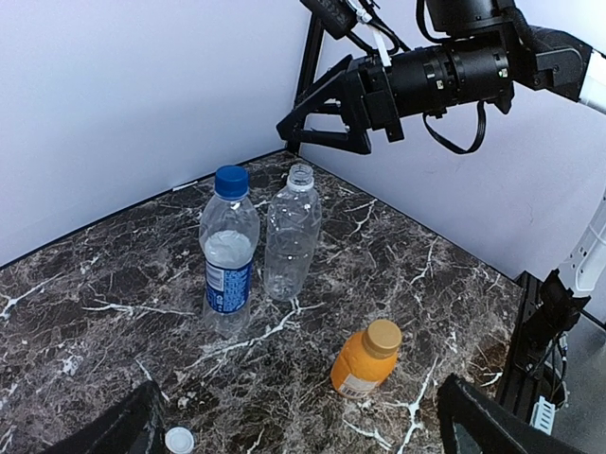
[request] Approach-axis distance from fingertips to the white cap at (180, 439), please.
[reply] 10.4 centimeters.
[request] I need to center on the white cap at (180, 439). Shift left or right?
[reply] Left.
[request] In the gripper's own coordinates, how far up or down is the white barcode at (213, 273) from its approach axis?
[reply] Down: 9.0 centimeters.
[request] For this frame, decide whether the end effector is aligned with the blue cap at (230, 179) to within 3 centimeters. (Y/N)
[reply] N.
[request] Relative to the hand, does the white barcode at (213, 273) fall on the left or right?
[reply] Left.
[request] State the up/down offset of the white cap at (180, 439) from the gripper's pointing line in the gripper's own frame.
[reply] Down: 23.5 centimeters.
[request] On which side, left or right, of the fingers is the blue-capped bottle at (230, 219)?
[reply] Left.
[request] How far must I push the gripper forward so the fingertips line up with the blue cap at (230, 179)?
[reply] 21.1 centimeters.
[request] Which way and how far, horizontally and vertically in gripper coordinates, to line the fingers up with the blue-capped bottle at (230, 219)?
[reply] Left: 6.4 centimeters; down: 2.7 centimeters.
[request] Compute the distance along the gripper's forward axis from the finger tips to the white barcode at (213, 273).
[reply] 22.0 centimeters.
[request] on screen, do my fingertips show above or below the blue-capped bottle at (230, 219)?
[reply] Below.
